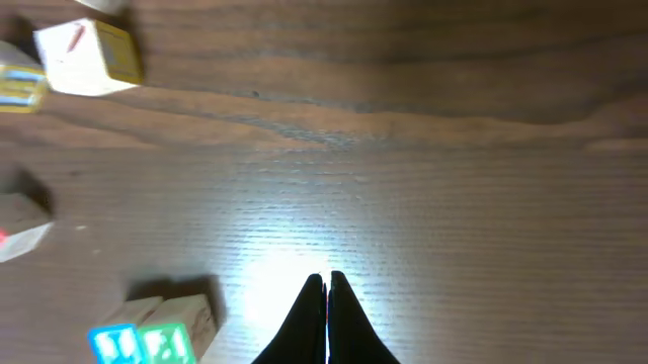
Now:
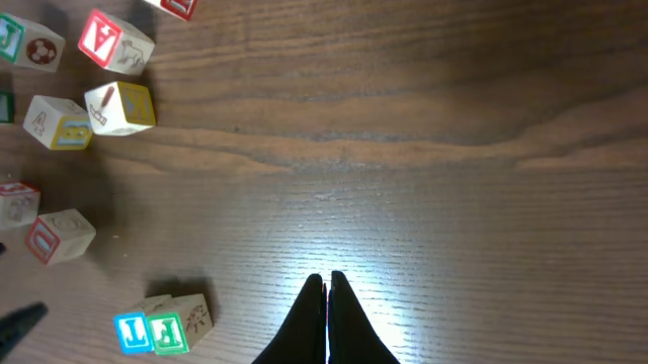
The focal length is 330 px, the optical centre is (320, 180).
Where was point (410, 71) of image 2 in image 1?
[478, 33]
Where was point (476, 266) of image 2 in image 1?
[532, 256]
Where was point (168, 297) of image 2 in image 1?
[159, 301]
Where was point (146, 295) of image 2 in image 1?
[127, 298]
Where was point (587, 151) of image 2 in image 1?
out of view
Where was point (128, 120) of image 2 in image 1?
[109, 74]
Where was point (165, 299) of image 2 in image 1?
[156, 303]
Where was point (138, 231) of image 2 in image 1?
[115, 220]
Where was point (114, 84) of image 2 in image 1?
[86, 22]
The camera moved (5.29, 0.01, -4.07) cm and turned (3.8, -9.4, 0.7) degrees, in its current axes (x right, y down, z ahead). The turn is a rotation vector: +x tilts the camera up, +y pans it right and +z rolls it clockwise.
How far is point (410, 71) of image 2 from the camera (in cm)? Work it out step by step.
Match in image 1: (478, 33)
Lens distortion: small
Without the rotation = (478, 33) rotated by (-3.8, 9.4, -0.7) degrees = (543, 43)
Disparity in x = 543 − 410 = 133 px
Pixels from centre = 543 − 320 = 223 px
Depth = (focal length × move right − pixels from centre × move ahead) ÷ disparity = (330 × 5.29 − 223 × (-4.07)) ÷ 133 = (1745.7 − (-907.61)) ÷ 133 = 2653.31 ÷ 133 = 19.9 cm
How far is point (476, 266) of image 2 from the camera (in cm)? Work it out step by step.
Match in image 1: (532, 256)
Lens distortion: small
Without the rotation = (532, 256) rotated by (-3.8, 9.4, -0.7) degrees = (625, 288)
Disparity in x = 625 − 476 = 149 px
Pixels from centre = 625 − 320 = 305 px
Depth = (focal length × move right − pixels from centre × move ahead) ÷ disparity = (330 × 5.29 − 305 × (-4.07)) ÷ 149 = (1745.7 − (-1241.35)) ÷ 149 = 2987.05 ÷ 149 = 20.0 cm
